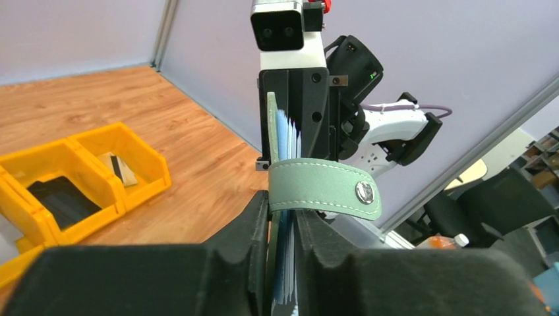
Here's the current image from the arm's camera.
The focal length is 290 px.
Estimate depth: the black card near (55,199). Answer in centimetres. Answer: 52.3 cm, roughly.
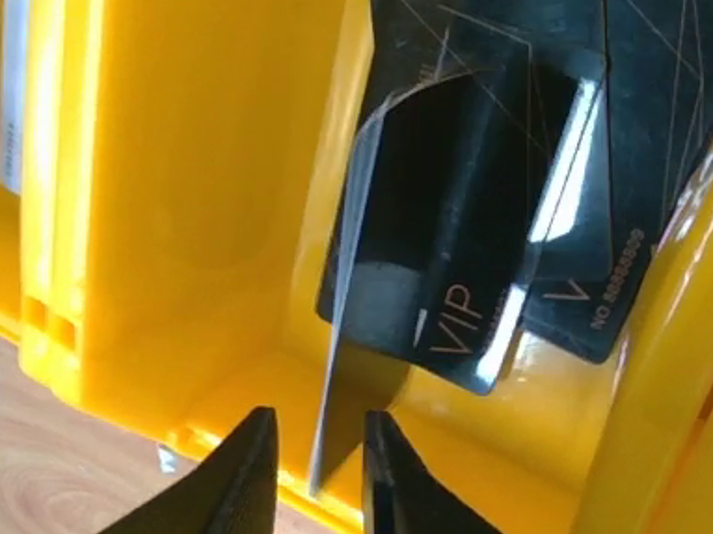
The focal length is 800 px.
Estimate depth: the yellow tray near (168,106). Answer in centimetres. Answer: 15.9 cm, roughly.
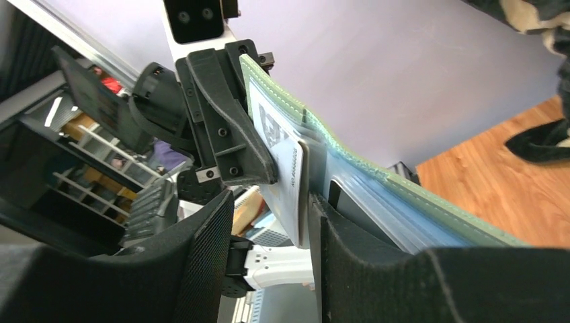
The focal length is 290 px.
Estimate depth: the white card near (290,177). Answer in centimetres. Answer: 14.3 cm, roughly.
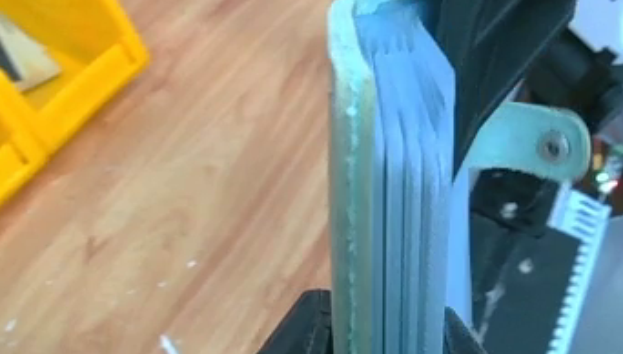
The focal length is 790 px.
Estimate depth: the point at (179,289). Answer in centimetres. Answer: 56.6 cm, roughly.
